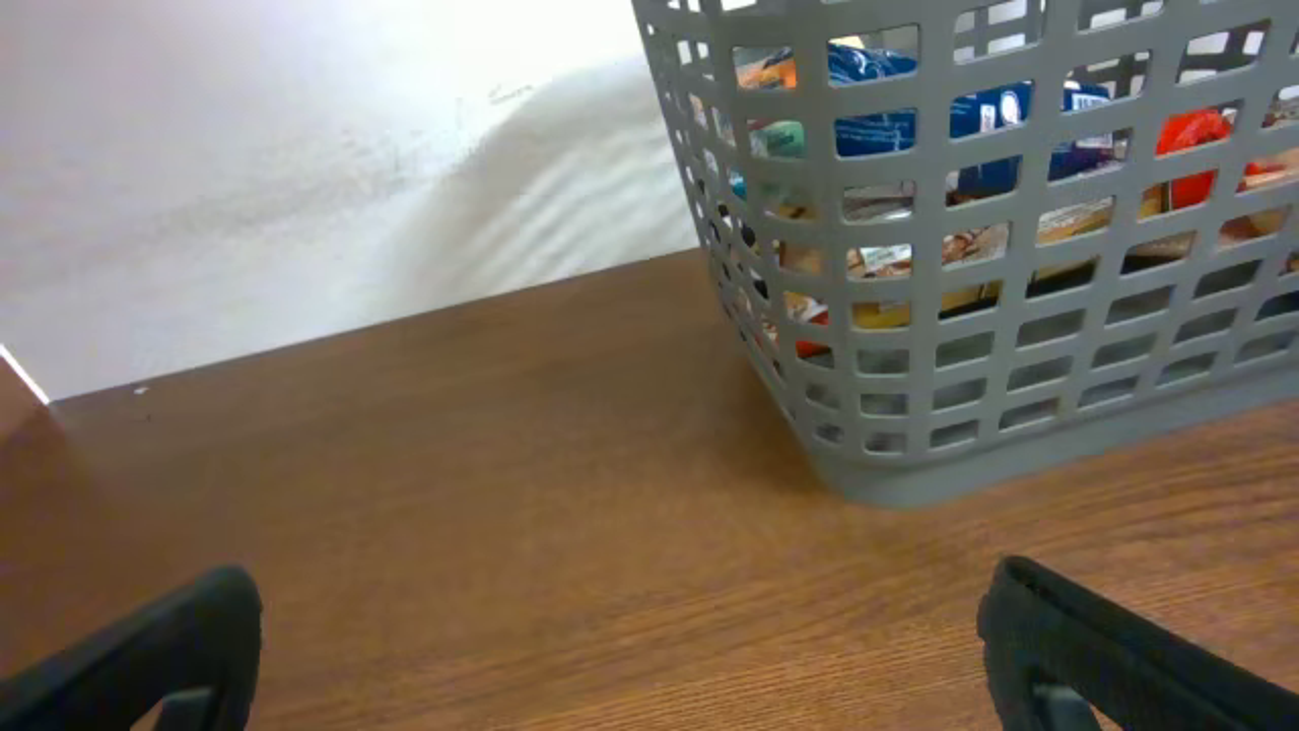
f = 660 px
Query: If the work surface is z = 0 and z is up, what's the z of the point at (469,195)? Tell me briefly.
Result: Its height is 3.8 inches.
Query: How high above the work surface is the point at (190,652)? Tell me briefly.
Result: Its height is 7.5 inches.
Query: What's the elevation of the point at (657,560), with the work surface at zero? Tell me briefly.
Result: Its height is 0.0 inches.
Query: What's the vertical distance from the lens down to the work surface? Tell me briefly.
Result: It's 9.8 inches up.
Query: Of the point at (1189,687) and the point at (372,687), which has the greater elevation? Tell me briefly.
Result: It's the point at (1189,687).
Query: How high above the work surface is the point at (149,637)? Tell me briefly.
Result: It's 7.8 inches up.
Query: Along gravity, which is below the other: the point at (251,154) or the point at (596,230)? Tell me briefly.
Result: The point at (596,230) is lower.
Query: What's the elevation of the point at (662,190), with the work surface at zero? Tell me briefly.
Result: Its height is 2.3 inches.
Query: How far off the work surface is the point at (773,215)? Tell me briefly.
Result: Its height is 6.2 inches.
